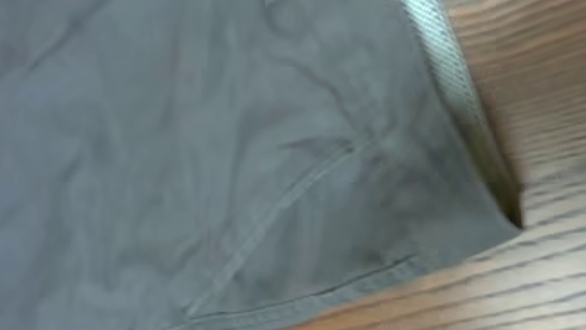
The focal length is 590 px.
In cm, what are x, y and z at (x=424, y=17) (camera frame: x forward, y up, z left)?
(22.7, 5.9, -5.3)

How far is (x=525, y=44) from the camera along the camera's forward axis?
216 millimetres

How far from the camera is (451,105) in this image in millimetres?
235

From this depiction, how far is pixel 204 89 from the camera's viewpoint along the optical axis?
0.279 m

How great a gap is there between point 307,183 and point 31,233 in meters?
0.178

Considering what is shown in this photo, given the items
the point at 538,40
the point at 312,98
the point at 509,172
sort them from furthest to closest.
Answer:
the point at 312,98
the point at 509,172
the point at 538,40

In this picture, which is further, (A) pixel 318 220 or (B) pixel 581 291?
(A) pixel 318 220

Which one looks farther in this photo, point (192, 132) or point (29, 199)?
point (29, 199)

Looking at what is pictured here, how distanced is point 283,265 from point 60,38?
0.155 m

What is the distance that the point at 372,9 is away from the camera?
0.771 ft

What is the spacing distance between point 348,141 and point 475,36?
0.071m

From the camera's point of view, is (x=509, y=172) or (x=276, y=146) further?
(x=276, y=146)

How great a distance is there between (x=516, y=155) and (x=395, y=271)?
7.9 cm

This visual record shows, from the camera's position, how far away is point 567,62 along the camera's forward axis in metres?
0.212

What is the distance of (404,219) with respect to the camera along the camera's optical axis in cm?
25.9

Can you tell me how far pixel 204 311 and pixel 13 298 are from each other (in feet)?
0.445

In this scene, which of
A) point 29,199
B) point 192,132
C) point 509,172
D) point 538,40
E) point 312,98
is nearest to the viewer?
point 538,40

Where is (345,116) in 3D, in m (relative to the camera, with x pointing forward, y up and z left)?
(0.256, 0.021, -0.024)

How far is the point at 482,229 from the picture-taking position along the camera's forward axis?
247 mm

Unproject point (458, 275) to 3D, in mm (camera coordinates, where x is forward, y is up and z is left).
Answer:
(262, -51, -77)

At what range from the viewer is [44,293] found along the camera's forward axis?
1.217 feet

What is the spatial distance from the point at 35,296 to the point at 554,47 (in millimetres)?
324

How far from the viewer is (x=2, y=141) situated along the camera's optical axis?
1.118ft
